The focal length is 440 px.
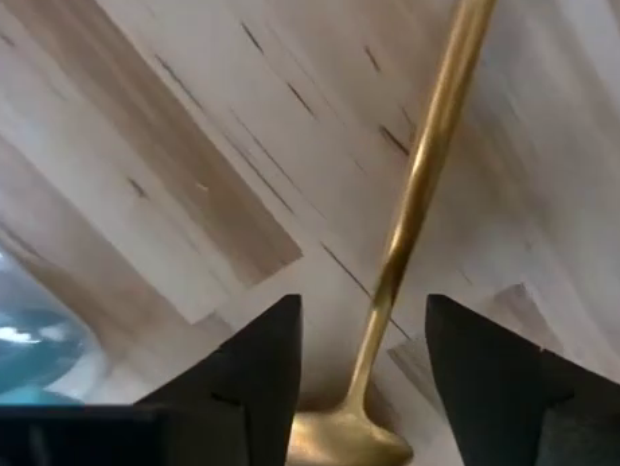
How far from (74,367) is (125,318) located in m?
0.029

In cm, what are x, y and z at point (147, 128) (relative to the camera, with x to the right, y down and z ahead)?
(-3.9, -2.5, 10.7)

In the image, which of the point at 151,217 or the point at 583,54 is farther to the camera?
the point at 151,217

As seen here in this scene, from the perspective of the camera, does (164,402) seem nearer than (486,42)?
Yes

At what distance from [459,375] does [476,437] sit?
0.037 feet

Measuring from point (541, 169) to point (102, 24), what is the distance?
10.5 centimetres

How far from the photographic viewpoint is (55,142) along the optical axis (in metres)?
0.112

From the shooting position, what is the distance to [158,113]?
0.346 ft

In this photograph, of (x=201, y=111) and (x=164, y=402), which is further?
(x=201, y=111)

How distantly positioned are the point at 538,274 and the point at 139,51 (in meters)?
0.112

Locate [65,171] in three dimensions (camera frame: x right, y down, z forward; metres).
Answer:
(-0.063, -0.016, 0.115)

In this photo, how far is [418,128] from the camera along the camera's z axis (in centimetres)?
9.9

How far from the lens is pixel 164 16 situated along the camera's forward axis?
3.78 inches

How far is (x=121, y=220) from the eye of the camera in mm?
119

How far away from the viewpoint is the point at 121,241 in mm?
122

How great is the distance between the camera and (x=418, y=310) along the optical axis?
0.120 metres

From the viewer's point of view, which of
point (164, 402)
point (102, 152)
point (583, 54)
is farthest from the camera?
point (102, 152)

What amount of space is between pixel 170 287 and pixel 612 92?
0.396 feet

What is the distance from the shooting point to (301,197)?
11.0 centimetres

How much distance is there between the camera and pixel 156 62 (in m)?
0.100

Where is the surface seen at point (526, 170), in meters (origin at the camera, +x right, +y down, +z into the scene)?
(0.051, -0.015, 0.100)

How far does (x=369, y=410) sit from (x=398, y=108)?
9.4 centimetres

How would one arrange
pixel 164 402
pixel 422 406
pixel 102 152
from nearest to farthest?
pixel 164 402
pixel 102 152
pixel 422 406
